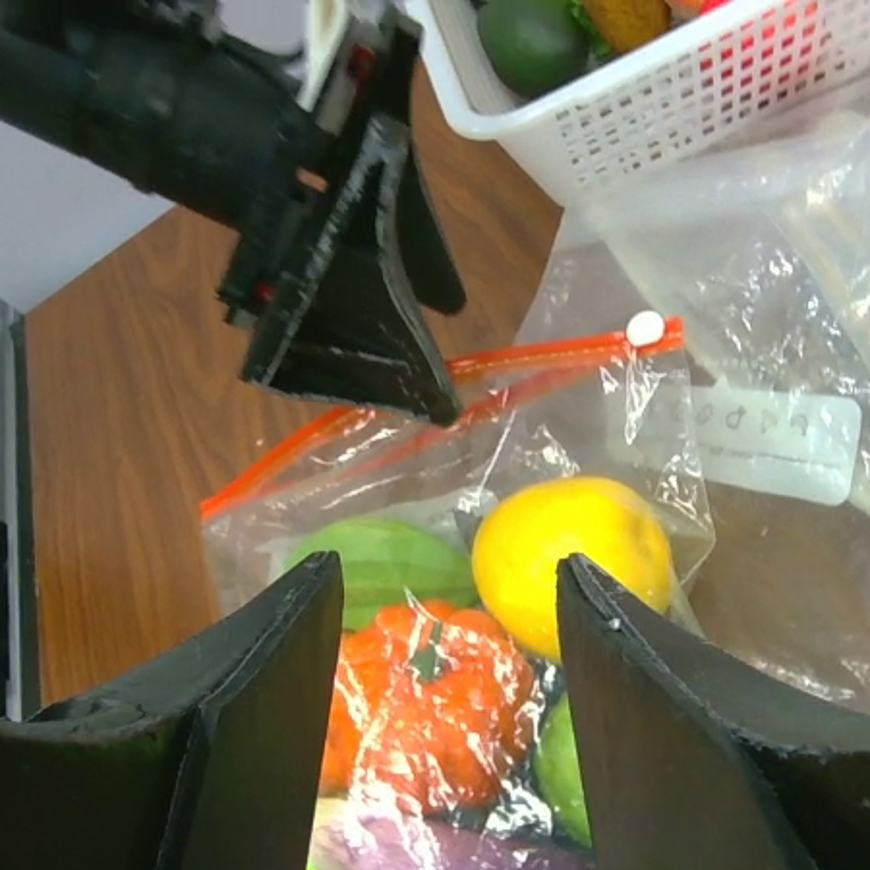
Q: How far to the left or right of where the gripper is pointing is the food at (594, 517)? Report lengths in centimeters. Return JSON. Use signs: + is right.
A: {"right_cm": 5.6}
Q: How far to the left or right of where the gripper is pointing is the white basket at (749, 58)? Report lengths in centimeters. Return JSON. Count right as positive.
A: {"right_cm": 14.7}
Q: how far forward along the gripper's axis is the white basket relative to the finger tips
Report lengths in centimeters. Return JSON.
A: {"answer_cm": 31.3}
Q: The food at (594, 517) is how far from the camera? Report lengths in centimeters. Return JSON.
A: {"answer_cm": 29.2}
